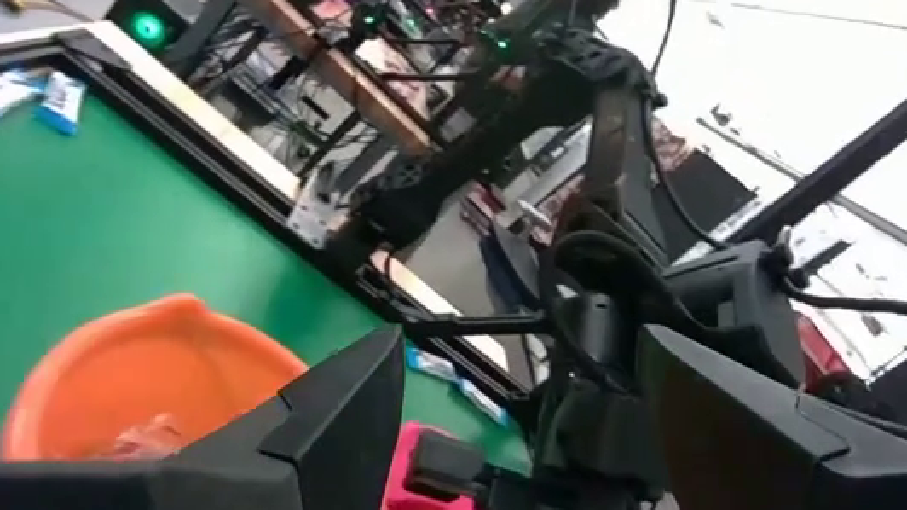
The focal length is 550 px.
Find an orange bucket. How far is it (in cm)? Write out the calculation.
Position in the image: (164, 362)
Endpoints: (6, 422), (274, 341)
Apparent size = sqrt((274 - 6)**2 + (422 - 341)**2) = 280 px
Physical size ~ 13.5 cm
Depth = focal length * physical size / apparent size = 550 * 13.5 / 280 = 26.5 cm
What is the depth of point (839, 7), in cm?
377.4
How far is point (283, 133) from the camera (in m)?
2.693
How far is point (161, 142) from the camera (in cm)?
61.1
